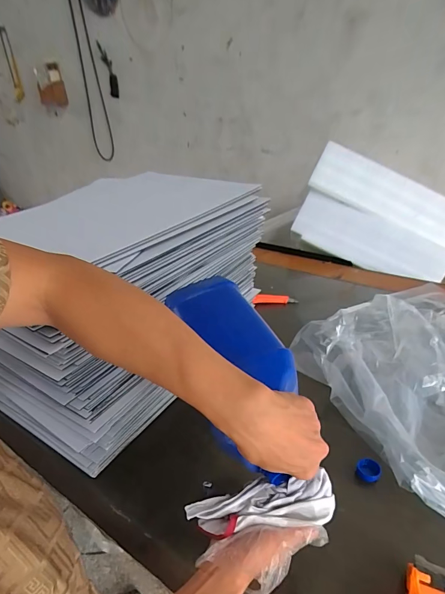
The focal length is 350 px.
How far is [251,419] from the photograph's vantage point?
274mm

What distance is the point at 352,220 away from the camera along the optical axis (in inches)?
57.47

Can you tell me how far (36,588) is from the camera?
227 mm

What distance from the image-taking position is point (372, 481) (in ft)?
1.971

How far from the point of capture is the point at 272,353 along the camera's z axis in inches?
15.49

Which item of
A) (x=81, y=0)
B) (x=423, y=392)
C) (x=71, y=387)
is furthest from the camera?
(x=81, y=0)

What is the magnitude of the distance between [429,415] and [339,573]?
16.57 inches

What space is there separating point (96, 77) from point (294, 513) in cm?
253.1

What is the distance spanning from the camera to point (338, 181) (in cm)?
143.4

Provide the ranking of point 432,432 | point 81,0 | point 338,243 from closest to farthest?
point 432,432, point 338,243, point 81,0

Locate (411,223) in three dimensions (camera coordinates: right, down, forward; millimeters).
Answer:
(702, -250, 1423)

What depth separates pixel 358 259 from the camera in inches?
57.59

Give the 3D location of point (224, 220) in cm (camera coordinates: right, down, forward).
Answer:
(0.1, -15.3, 79.3)

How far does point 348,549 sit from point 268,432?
40.3cm

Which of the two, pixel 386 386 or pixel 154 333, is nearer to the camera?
pixel 154 333

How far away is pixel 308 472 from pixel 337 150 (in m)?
1.359

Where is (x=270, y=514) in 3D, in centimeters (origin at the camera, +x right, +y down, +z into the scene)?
(5.9, 26.9, 38.8)

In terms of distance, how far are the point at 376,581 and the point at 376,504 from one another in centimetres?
12.2

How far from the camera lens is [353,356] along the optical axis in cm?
87.2

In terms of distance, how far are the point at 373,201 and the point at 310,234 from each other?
248mm

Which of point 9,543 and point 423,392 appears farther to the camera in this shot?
point 423,392

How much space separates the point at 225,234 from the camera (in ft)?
2.619

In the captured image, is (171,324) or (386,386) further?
(386,386)
